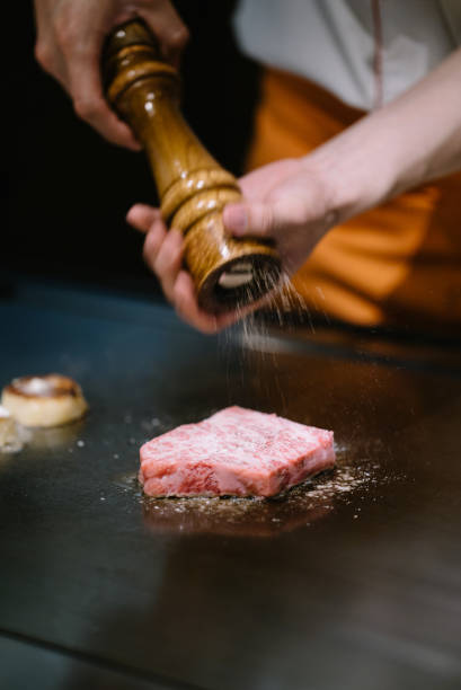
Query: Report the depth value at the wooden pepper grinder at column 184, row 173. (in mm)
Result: About 768 millimeters.
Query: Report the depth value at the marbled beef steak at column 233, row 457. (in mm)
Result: About 749 millimeters.
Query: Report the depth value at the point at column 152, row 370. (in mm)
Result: About 942 millimeters.
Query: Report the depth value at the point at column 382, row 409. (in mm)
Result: About 852 millimeters.
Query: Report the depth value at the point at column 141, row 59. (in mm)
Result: About 829 millimeters.
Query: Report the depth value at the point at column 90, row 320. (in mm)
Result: About 1035 millimeters.
